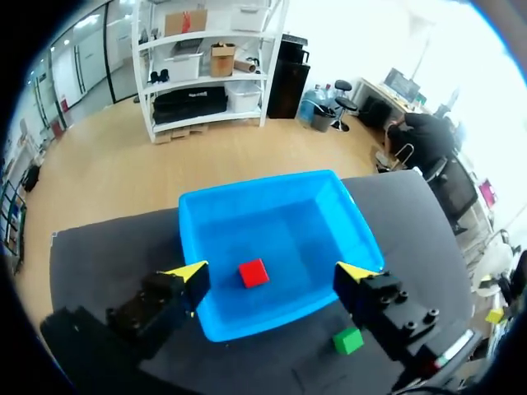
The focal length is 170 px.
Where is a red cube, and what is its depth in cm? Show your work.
Pixel: (252, 272)
Endpoints: (241, 277), (265, 269)
Size in pixels = sqrt((265 - 241)**2 + (277 - 269)**2) = 25 px
True size ~ 3.0 cm
Depth = focal length * true size / size in pixels = 170 * 3.0 / 25 = 20.4 cm
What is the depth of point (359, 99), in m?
2.03
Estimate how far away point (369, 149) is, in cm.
187.5
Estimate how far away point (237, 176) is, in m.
1.25
